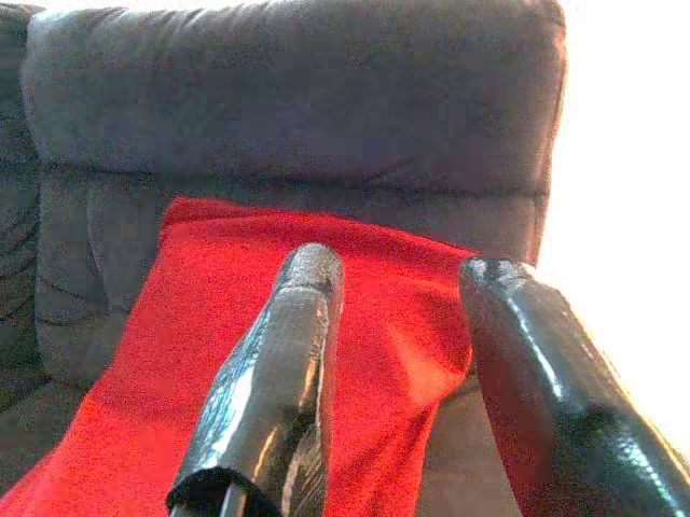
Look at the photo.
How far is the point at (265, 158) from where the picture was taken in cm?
Roughly 48.3 centimetres from the viewpoint.

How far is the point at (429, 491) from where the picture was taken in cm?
Roughly 33.5 centimetres from the viewpoint.

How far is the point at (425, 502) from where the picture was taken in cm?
Roughly 32.7 centimetres from the viewpoint.

